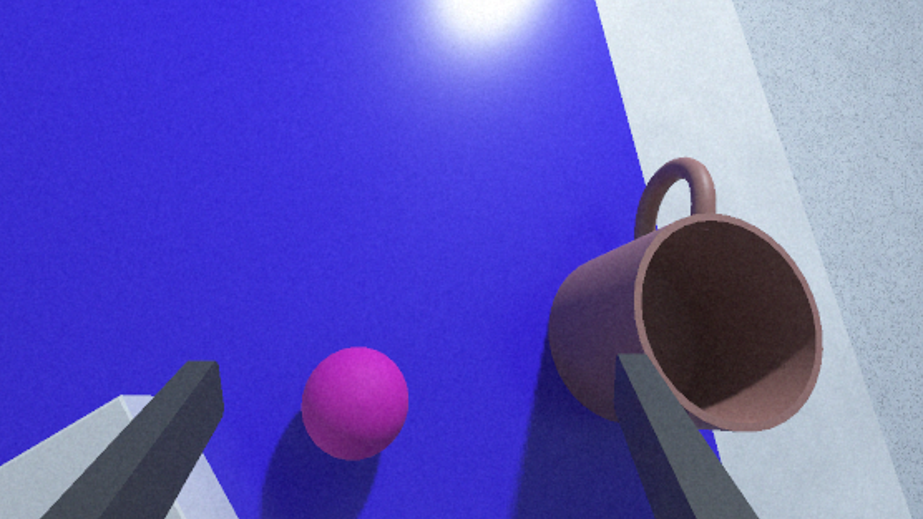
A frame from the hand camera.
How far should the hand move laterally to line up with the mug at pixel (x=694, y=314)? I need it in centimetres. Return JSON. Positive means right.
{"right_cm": 12.5}
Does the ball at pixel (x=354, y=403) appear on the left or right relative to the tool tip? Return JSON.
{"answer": "left"}
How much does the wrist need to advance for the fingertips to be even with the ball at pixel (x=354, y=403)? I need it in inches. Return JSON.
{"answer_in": 3.5}
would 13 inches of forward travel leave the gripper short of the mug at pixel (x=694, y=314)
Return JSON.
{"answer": false}
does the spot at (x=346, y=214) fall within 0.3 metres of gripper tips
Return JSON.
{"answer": true}
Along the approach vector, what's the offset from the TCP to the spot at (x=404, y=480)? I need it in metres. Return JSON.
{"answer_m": 0.110}
